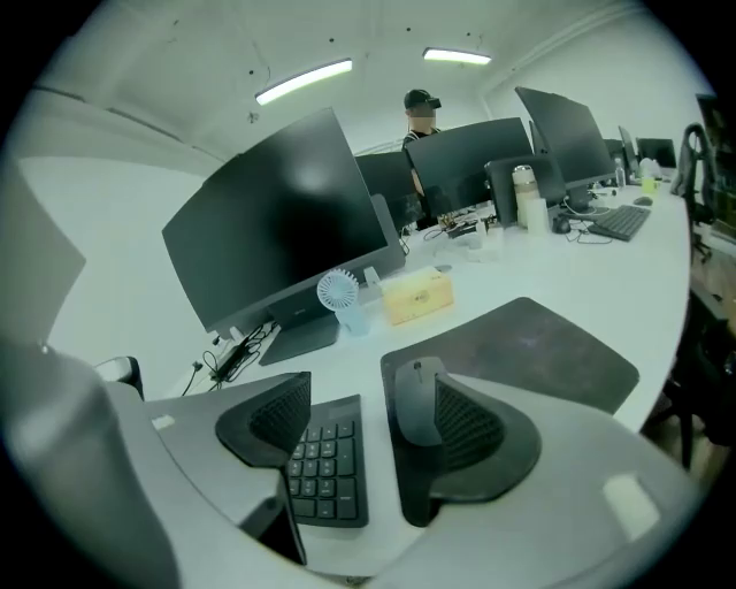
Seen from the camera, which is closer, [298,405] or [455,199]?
[298,405]

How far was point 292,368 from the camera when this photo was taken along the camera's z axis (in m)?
0.307

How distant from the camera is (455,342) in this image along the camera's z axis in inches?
8.63

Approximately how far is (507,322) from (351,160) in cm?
36.8

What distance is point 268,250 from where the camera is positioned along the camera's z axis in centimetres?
31.4

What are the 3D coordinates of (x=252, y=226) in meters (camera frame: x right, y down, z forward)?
(-0.235, -0.131, 0.297)

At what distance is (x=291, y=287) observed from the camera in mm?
339

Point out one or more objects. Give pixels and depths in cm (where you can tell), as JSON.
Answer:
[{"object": "small fan", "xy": [338, 290], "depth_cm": 29.1}, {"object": "black keyboard", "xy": [327, 461]}, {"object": "dark mouse", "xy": [416, 398], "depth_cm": 15.1}]

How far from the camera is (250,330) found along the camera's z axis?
22.67 inches

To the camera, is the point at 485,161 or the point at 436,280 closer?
the point at 436,280

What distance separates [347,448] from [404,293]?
0.231 m

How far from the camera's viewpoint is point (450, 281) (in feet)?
0.926

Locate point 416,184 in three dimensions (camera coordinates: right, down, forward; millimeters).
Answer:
(244, -557, 807)

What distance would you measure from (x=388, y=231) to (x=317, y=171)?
0.269 meters

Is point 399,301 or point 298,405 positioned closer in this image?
point 298,405

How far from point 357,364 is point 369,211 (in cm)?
26.6

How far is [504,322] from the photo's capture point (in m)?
0.206

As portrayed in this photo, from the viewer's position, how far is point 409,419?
0.137 metres
